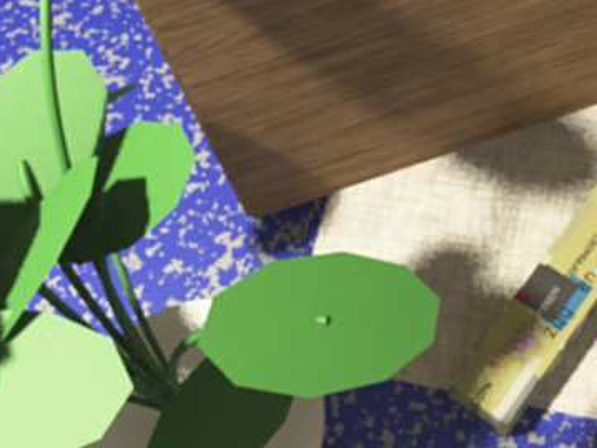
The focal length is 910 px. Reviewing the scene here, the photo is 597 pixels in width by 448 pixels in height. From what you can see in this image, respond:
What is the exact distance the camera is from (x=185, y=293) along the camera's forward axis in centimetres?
67.2

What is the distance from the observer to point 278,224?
68.3cm

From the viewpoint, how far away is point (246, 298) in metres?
0.312

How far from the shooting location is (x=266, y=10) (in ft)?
1.589

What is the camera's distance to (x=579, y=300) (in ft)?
1.900

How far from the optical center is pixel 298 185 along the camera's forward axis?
0.661 meters

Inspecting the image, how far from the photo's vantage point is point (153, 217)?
32.2 cm
